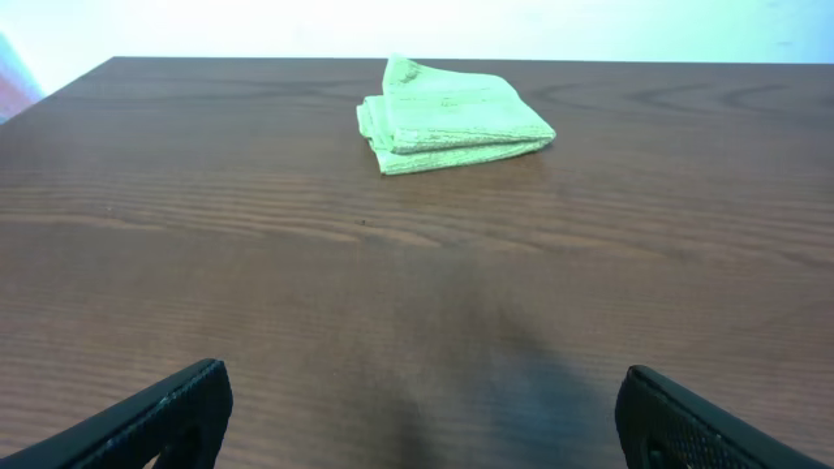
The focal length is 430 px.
Only counting the approach direction, the cloth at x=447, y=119 is forward of the fingertip plane by 31.2 centimetres.
Relative to my fingers, the cloth is on my right.
